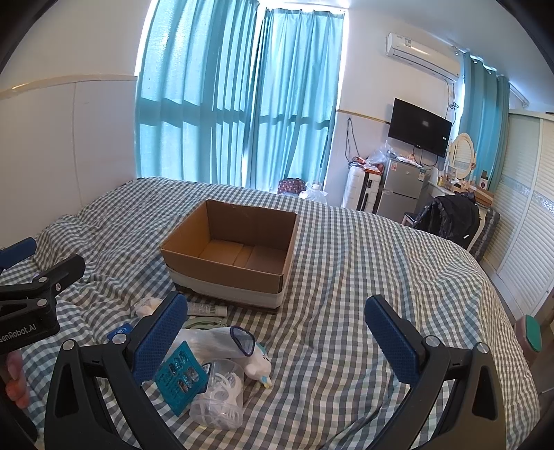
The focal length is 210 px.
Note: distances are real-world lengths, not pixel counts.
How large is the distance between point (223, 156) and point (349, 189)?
1186 mm

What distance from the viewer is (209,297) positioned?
1.289 feet

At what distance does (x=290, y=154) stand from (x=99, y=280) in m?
2.292

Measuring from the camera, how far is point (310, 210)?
2.210ft

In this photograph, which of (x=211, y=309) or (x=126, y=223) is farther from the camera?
(x=126, y=223)

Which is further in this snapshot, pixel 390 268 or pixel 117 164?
pixel 117 164

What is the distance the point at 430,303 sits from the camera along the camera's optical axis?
37.5 centimetres

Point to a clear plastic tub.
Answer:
[217,395]

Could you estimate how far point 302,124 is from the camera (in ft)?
7.066

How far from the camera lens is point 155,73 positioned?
0.753 meters

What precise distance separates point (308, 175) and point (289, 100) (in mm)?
907

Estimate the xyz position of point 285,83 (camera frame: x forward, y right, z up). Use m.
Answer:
(1.939, 0.091, 1.645)

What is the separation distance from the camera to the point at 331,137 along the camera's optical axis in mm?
2081

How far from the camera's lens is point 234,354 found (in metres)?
0.234

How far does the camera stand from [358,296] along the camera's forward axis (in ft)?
1.304

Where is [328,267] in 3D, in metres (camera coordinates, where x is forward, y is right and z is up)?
(0.477, 0.117, -0.079)

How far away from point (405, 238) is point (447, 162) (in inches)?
76.02
